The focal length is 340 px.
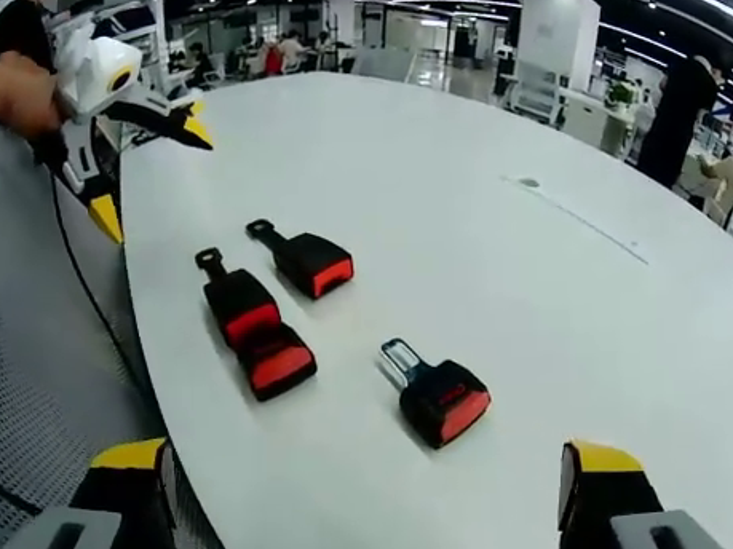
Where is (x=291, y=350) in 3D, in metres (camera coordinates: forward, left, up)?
(0.233, 0.054, -0.054)

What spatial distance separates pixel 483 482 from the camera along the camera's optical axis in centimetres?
18.2

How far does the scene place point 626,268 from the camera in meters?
0.398

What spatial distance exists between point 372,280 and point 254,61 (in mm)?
4942

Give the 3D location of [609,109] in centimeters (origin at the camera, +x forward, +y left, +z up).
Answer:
(240.3, -238.4, 170.3)

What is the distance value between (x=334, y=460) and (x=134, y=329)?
0.239m

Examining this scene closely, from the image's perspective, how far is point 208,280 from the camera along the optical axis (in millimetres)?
333

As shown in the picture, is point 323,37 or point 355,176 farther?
point 323,37

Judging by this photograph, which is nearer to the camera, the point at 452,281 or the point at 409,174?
the point at 452,281

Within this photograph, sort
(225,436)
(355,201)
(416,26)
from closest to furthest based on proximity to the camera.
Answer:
(225,436)
(355,201)
(416,26)

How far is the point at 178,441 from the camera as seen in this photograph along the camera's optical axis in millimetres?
193

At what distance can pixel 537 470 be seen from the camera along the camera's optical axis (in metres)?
0.186

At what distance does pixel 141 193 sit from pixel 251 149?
24.9 centimetres

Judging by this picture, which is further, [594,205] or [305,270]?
[594,205]

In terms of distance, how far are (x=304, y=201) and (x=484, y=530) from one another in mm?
440

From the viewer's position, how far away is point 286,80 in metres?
1.386

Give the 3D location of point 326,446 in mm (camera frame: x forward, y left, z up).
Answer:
(203, 26, -113)

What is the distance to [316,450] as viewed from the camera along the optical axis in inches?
7.85

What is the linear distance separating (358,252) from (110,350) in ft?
0.927

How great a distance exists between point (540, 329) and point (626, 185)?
2.476 ft

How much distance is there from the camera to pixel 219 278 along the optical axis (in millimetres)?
292

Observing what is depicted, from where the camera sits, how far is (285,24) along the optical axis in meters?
3.813

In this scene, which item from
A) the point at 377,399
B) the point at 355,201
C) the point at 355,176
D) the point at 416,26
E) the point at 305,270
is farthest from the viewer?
the point at 416,26
